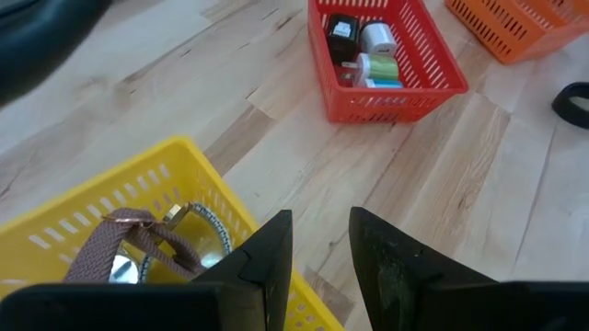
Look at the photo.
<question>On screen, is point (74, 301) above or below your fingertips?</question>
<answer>Below.</answer>
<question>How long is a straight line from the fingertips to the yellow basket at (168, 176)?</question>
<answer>4.6 inches.</answer>
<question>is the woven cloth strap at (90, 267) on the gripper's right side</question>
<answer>No.</answer>
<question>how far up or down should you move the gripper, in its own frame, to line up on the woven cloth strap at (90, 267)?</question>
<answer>Down: 1.1 inches.</answer>
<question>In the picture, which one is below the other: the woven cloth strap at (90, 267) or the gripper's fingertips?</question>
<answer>The woven cloth strap at (90, 267).</answer>
